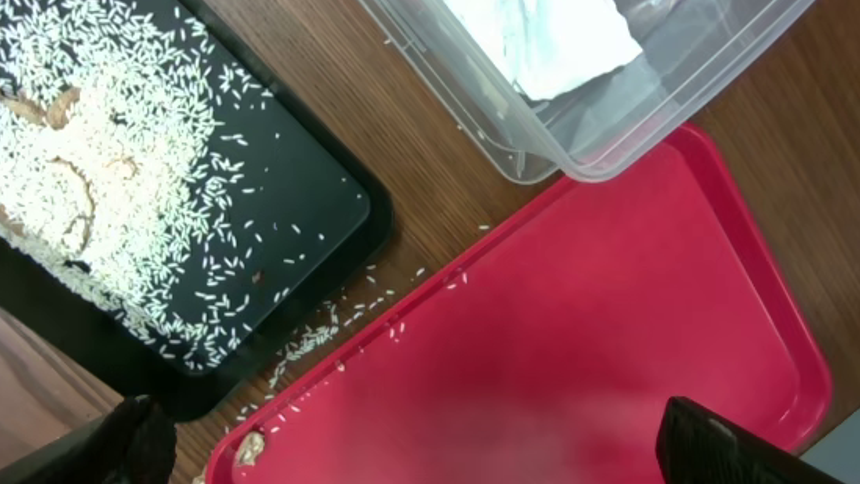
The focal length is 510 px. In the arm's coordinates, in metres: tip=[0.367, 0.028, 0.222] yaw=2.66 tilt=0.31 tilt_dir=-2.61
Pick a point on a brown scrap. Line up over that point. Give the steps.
Brown scrap: pixel (68, 96)
Going straight down, the gripper lands at: (353, 225)
Offset right in the image ≈ -0.156 m
Offset up in the image ≈ 0.076 m
Image right, in the arm's axes = (cos(yaw), sin(yaw)) = (cos(2.66), sin(2.66)) = (-0.886, 0.463)
Image up, in the arm's axes = (-sin(yaw), cos(yaw)) = (-0.463, -0.886)
Move = offset right * image right + offset up * image up = -0.156 * (-0.886, 0.463) + 0.076 * (-0.463, -0.886) = (0.103, -0.140) m
New position = tip + move = (0.367, 0.028) + (0.103, -0.140) = (0.470, -0.112) m
Length of the move = sqrt(0.103^2 + (-0.140)^2) = 0.174 m
Already lined up (within 0.02 m)? 0.174 >= 0.02, so no
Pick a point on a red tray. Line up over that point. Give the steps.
Red tray: pixel (475, 417)
Going straight down, the gripper lands at: (353, 225)
Offset right in the image ≈ 0.085 m
Offset up in the image ≈ -0.142 m
Image right, in the arm's axes = (cos(yaw), sin(yaw)) = (cos(2.66), sin(2.66)) = (-0.886, 0.463)
Image up, in the arm's axes = (-sin(yaw), cos(yaw)) = (-0.463, -0.886)
Move = offset right * image right + offset up * image up = 0.085 * (-0.886, 0.463) + (-0.142) * (-0.463, -0.886) = (-0.010, 0.165) m
New position = tip + move = (0.367, 0.028) + (-0.010, 0.165) = (0.357, 0.193) m
Length of the move = sqrt((-0.010)^2 + 0.165^2) = 0.165 m
Already lined up (within 0.02 m)? 0.165 >= 0.02, so no
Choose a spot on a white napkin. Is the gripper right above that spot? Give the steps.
White napkin: pixel (534, 8)
Going straight down, the gripper lands at: (353, 225)
Offset right in the image ≈ 0.106 m
Offset up in the image ≈ 0.129 m
Image right, in the arm's axes = (cos(yaw), sin(yaw)) = (cos(2.66), sin(2.66)) = (-0.886, 0.463)
Image up, in the arm's axes = (-sin(yaw), cos(yaw)) = (-0.463, -0.886)
Move = offset right * image right + offset up * image up = 0.106 * (-0.886, 0.463) + 0.129 * (-0.463, -0.886) = (-0.154, -0.065) m
New position = tip + move = (0.367, 0.028) + (-0.154, -0.065) = (0.213, -0.037) m
Length of the move = sqrt((-0.154)^2 + (-0.065)^2) = 0.167 m
Lined up (within 0.02 m)? 0.167 >= 0.02, so no
